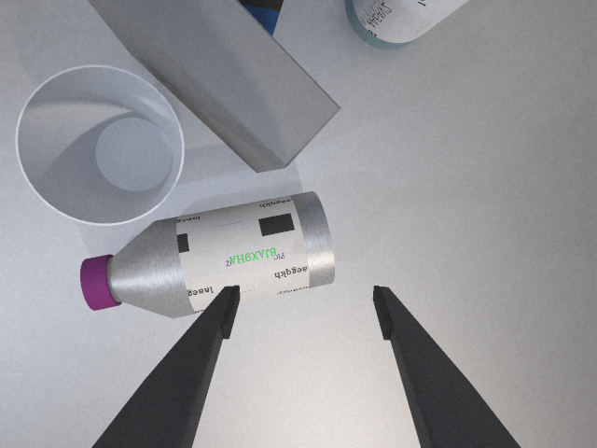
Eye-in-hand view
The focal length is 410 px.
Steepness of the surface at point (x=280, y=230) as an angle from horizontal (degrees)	27
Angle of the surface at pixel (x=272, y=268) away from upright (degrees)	78
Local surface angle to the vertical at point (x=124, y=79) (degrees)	10
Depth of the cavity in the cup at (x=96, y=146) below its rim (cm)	6.5
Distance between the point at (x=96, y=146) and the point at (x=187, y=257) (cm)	9.8
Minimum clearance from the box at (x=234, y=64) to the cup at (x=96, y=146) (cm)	0.7
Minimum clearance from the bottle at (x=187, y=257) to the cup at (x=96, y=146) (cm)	1.2
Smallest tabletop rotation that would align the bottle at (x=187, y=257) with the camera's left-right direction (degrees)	10
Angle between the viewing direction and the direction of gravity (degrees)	11
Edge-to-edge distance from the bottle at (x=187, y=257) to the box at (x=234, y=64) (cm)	1.7
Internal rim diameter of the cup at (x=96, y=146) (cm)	7.1
